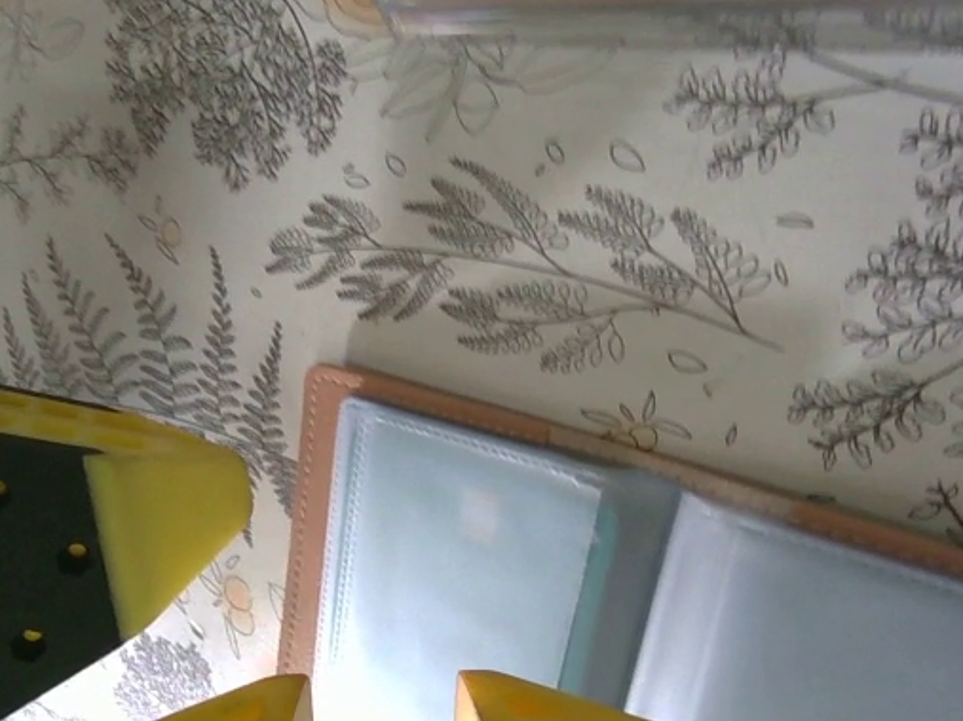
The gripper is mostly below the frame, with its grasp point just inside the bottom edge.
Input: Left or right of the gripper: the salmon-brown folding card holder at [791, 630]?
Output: right
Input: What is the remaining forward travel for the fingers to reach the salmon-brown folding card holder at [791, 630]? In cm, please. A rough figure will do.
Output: 2 cm
